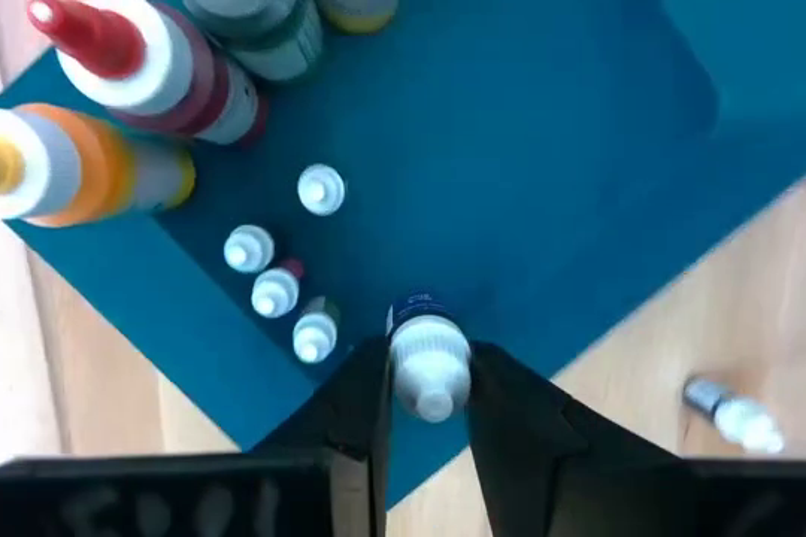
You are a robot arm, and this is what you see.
Compared to 34 mm, is the small white-capped bottle seen at (741, 418) wider? (Y/N) N.
What's the tiny white-topped bottle seen at (251, 245)'s width, in mm? Leave out the unit. 19
How broad is the white cap seen at (320, 179), in mm? Leave out the unit. 18
